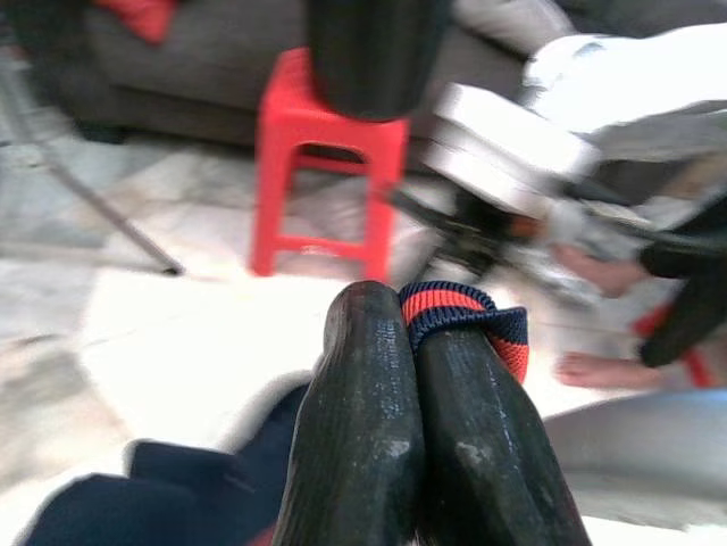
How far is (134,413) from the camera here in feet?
2.776

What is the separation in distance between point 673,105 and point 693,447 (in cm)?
22.0

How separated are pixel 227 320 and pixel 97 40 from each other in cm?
70.5

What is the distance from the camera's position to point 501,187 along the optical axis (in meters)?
0.204

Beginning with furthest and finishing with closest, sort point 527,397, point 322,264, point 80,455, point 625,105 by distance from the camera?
point 322,264, point 80,455, point 625,105, point 527,397

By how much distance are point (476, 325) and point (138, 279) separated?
108.1cm

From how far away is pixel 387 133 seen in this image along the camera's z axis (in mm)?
880

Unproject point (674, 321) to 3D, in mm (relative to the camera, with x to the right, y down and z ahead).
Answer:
(604, 98, 900)

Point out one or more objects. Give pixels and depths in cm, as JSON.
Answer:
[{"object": "red-trimmed collar", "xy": [467, 309], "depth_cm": 7.6}]

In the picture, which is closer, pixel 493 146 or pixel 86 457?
pixel 493 146

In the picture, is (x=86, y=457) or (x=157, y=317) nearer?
(x=86, y=457)

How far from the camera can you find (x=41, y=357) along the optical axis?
34.52 inches

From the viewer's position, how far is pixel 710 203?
2.642 ft

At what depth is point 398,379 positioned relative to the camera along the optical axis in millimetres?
63

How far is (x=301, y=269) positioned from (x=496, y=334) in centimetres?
105.6

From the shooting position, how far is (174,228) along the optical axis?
1.130m

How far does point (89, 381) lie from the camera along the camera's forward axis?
0.867m

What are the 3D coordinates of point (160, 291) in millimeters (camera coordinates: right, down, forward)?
(-457, 44, 1006)
